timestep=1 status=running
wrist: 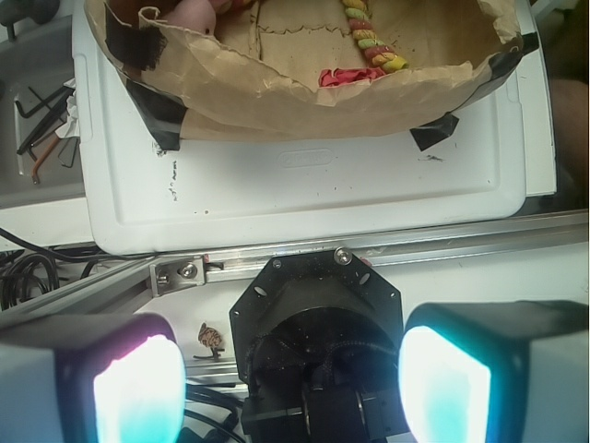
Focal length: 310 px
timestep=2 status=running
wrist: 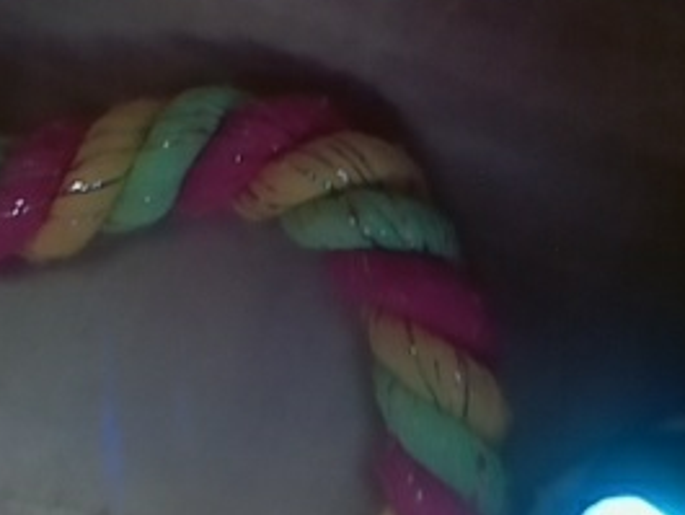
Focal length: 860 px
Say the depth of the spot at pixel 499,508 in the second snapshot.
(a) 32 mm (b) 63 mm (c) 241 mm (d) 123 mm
d
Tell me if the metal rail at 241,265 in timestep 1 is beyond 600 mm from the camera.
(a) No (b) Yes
a
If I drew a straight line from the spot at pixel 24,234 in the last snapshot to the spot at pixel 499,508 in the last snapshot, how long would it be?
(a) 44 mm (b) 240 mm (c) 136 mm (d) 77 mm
d
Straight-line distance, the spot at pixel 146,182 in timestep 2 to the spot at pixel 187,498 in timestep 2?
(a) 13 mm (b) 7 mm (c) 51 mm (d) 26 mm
c
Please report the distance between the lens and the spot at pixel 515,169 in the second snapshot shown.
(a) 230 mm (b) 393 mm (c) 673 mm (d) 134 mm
d
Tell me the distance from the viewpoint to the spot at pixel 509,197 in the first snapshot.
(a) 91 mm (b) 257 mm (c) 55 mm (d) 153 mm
b
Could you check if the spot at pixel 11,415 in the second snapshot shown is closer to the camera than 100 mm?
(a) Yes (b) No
b
